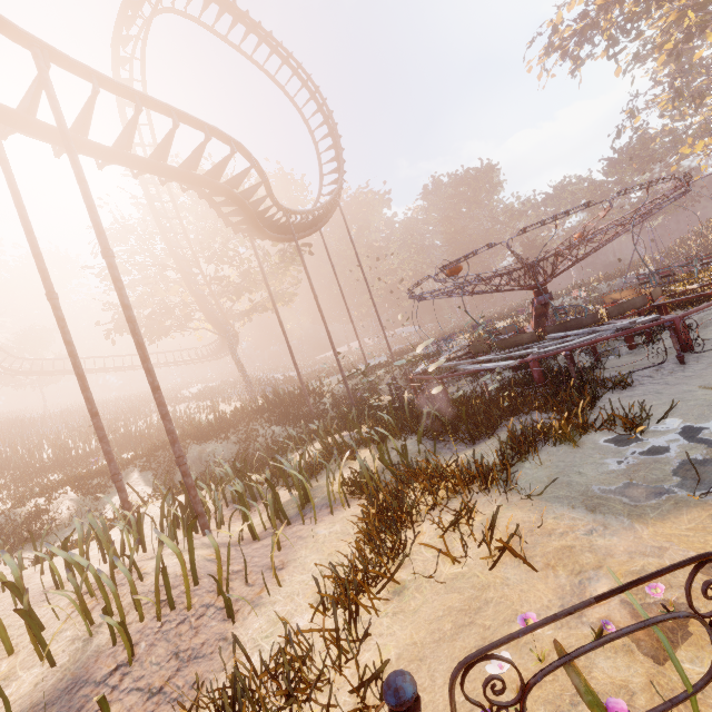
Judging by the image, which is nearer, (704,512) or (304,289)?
(704,512)

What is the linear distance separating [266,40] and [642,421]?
94.9 feet

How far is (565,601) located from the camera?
2973mm

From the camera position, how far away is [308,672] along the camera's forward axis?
315 cm

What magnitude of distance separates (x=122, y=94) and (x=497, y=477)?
10670mm

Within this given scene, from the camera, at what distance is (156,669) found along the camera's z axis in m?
3.78

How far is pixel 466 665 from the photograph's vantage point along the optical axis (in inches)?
64.2

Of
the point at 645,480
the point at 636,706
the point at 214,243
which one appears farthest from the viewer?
the point at 214,243

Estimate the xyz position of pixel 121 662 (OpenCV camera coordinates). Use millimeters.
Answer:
(-2549, 3336, 3875)

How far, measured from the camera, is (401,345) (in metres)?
66.9

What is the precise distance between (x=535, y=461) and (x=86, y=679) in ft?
20.2

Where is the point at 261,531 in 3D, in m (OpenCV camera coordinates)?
(-1.72, 3.21, 6.53)

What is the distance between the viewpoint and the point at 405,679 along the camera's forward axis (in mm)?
1606

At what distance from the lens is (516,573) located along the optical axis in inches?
136

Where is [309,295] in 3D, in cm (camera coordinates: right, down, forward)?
(-937, -1231, 7225)

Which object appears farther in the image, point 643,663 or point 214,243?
point 214,243

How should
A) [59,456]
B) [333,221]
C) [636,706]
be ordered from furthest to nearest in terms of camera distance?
[333,221], [59,456], [636,706]

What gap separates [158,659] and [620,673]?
436cm

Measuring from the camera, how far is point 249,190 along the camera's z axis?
41.1 ft

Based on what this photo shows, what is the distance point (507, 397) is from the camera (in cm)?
884

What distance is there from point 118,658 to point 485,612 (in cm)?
400

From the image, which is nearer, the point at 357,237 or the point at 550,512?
the point at 550,512

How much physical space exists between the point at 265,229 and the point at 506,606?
15.0m
